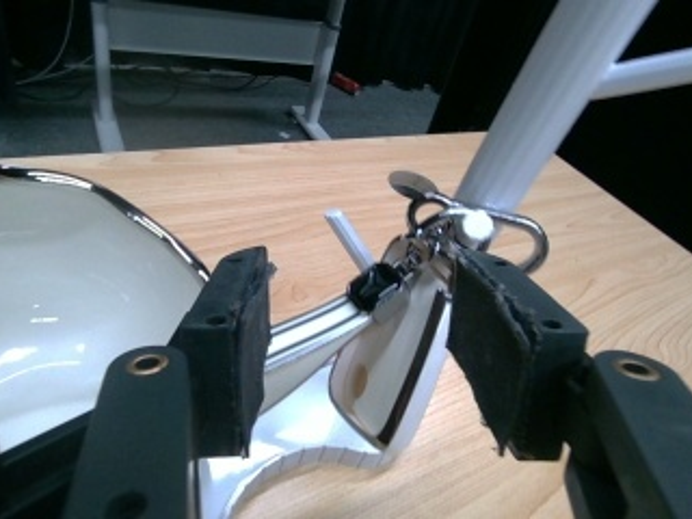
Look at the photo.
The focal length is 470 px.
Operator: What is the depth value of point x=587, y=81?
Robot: 12.5 centimetres
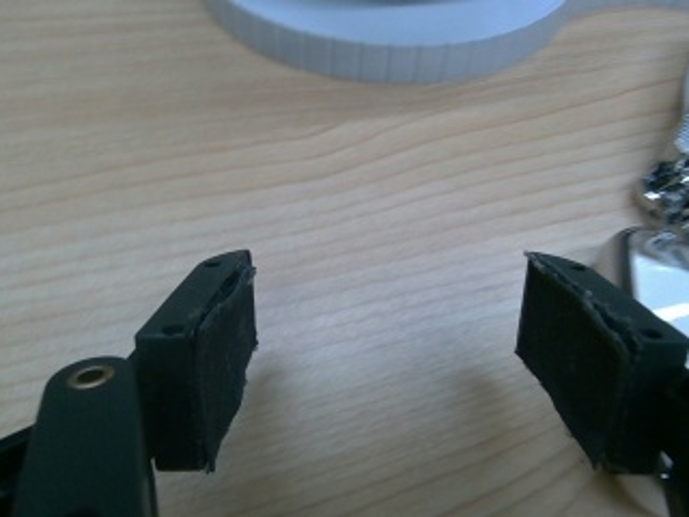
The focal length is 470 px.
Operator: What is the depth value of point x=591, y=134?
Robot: 16.2 centimetres
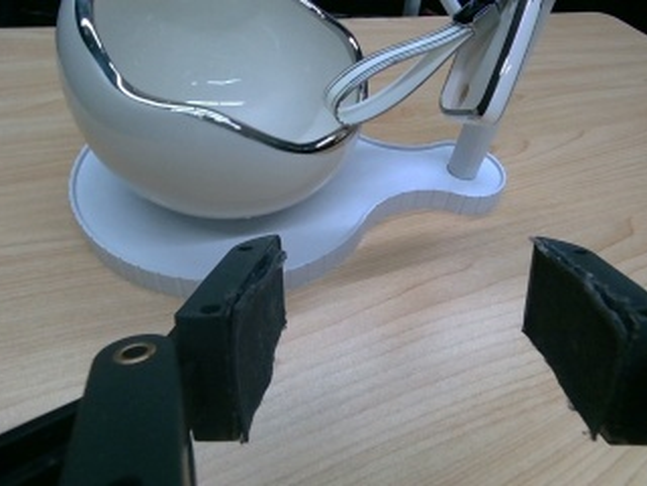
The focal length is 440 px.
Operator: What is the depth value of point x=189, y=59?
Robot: 24.8 centimetres
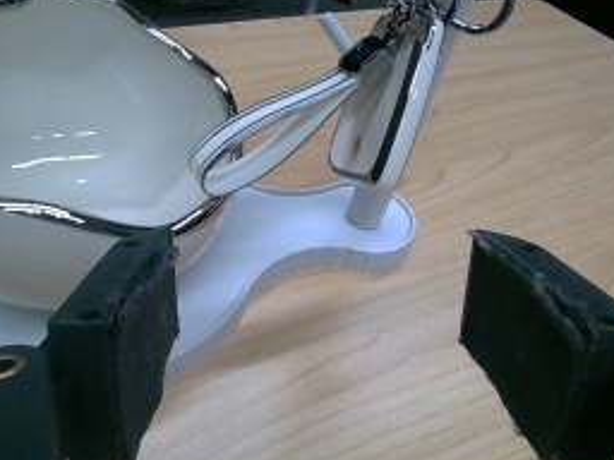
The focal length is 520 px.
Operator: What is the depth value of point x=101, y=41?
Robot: 22.7 centimetres
